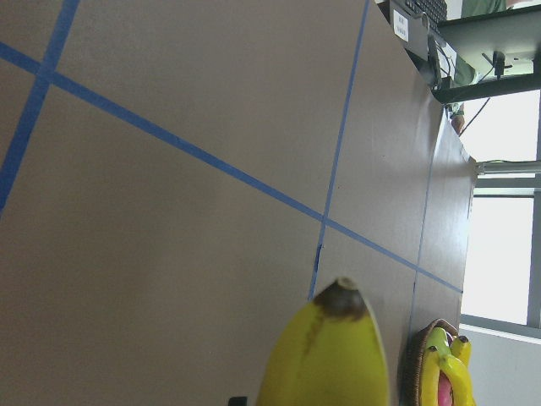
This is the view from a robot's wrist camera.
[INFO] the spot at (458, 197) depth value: 43.4 inches
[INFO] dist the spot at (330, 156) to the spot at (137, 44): 12.7 inches
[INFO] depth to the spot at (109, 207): 12.6 inches
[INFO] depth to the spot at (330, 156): 22.8 inches
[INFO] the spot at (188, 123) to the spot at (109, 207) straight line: 4.4 inches
